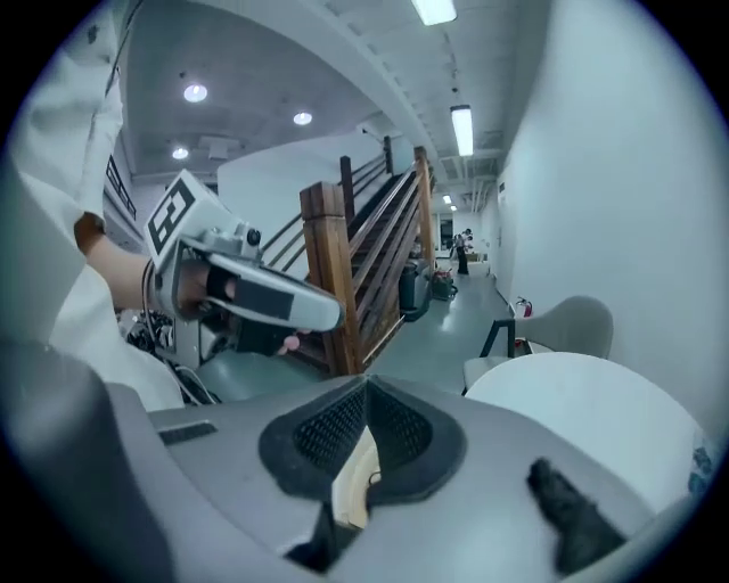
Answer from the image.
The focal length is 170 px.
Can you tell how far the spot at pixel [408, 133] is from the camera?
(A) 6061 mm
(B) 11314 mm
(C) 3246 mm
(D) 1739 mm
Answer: D
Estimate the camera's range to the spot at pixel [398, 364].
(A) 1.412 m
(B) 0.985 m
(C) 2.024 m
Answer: A
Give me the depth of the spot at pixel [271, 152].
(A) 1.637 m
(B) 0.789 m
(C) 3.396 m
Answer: A
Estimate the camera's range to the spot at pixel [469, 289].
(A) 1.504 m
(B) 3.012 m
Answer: B
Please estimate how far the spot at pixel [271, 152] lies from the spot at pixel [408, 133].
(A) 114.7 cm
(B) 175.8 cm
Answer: B
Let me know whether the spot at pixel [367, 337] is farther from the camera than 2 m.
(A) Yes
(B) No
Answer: B
